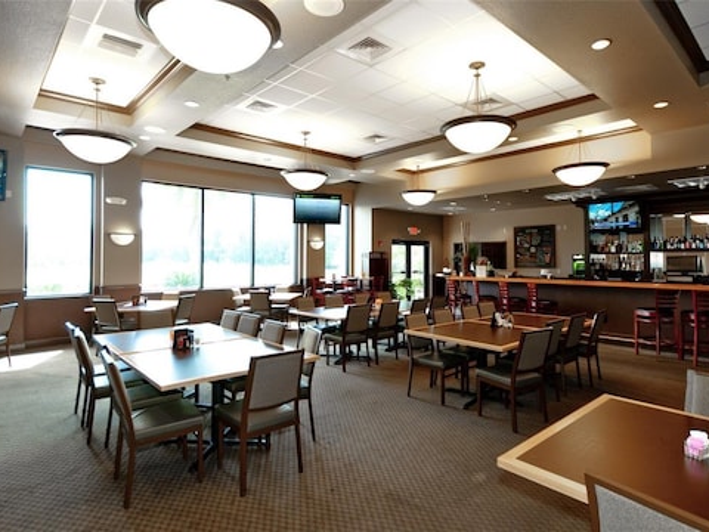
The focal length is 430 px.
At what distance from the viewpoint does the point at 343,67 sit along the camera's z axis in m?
4.99

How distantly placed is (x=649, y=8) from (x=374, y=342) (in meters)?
4.79

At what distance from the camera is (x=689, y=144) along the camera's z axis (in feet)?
19.9

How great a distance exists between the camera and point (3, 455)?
11.6ft

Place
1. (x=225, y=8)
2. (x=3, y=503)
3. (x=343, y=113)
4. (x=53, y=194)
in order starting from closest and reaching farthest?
(x=225, y=8) < (x=3, y=503) < (x=343, y=113) < (x=53, y=194)

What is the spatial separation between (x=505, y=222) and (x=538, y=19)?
999cm

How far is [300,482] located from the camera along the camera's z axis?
304 centimetres

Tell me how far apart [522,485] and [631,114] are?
4869mm

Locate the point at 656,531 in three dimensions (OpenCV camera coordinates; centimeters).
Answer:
(76, 66, 106)

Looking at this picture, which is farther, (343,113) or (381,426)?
(343,113)

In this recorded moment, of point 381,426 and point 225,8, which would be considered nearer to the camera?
point 225,8

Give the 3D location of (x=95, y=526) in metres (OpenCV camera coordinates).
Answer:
(-1.51, 1.52, 2.60)

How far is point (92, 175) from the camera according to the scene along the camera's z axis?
8204 mm

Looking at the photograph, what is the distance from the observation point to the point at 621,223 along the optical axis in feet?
29.4

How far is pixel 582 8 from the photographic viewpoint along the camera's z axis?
123 inches

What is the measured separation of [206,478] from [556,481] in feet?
8.32

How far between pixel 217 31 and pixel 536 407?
4.34m

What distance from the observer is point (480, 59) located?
4.71 metres

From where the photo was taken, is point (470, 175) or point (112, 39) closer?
point (112, 39)

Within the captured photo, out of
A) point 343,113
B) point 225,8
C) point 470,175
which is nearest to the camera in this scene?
point 225,8

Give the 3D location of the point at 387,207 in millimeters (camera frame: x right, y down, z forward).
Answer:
(955, -1638, 12174)

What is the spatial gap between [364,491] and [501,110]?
214 inches

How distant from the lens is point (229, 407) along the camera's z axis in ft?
10.5
